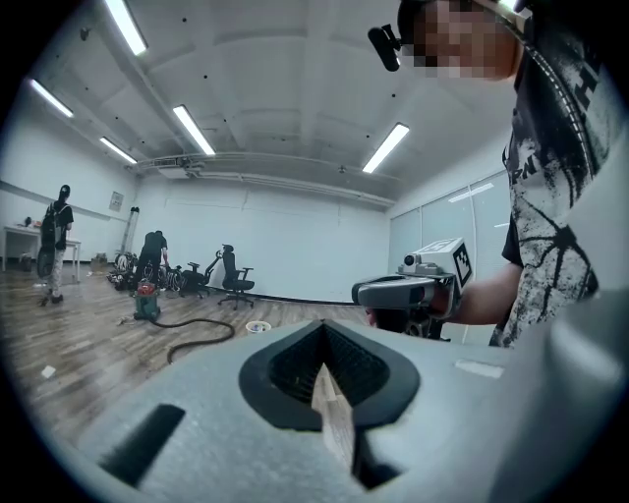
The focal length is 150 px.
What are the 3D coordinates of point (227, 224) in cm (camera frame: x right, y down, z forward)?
(-218.1, -60.6, 316.2)

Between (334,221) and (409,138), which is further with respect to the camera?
(334,221)

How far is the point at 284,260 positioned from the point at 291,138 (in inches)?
110.09

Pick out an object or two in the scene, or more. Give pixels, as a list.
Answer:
- canister (145,305)

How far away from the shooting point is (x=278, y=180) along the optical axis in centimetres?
291.6

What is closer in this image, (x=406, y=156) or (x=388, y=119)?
(x=388, y=119)

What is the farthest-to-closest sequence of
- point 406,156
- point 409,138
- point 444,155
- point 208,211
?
point 208,211 → point 406,156 → point 409,138 → point 444,155

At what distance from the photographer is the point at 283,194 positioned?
3435 mm

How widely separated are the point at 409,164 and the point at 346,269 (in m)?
2.930

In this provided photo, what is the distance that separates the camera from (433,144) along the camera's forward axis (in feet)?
6.812

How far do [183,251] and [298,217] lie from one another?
302.6 cm

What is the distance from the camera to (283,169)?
323.6cm

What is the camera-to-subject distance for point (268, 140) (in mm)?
2876

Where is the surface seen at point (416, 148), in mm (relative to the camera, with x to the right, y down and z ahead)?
(1979, -2074, 2355)

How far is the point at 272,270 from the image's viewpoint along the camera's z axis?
326.4 centimetres

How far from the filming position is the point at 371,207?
3759mm

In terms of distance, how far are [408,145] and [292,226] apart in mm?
3061

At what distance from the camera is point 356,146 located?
285.8 centimetres
